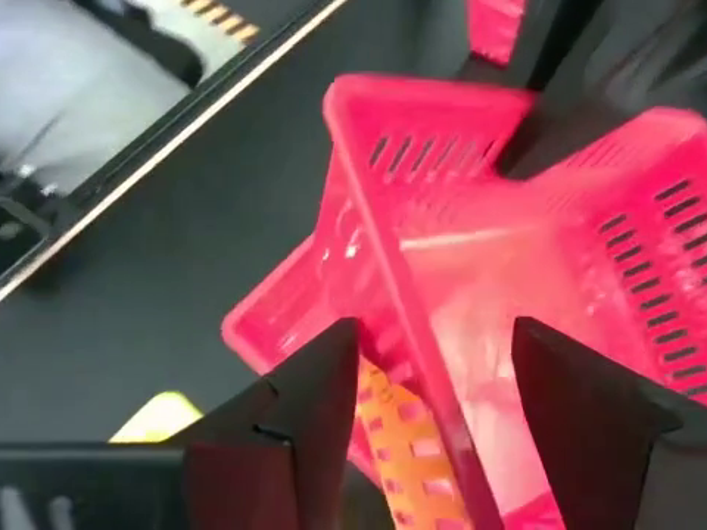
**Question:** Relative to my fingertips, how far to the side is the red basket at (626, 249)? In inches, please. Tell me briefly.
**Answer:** 3.7 inches right.

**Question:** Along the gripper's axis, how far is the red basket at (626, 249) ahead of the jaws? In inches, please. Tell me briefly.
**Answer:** Around 4.6 inches to go.

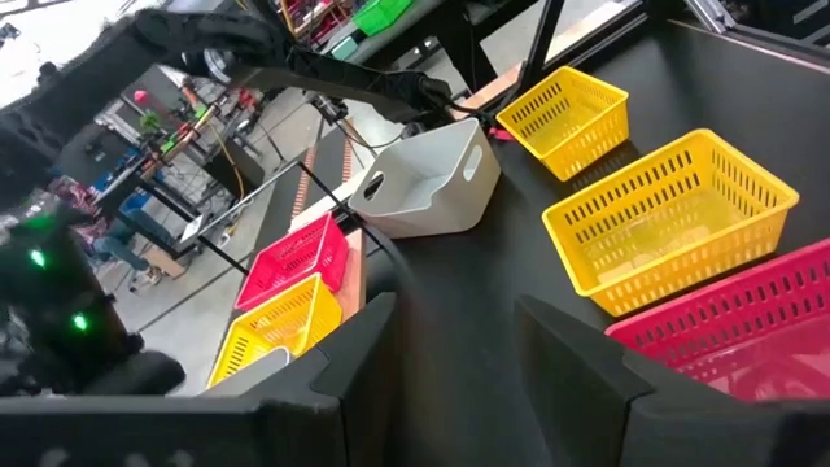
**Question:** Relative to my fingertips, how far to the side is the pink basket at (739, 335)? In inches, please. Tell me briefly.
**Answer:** 8.0 inches right.

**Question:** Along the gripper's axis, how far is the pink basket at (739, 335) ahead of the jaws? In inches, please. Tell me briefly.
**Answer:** Around 5.6 inches to go.

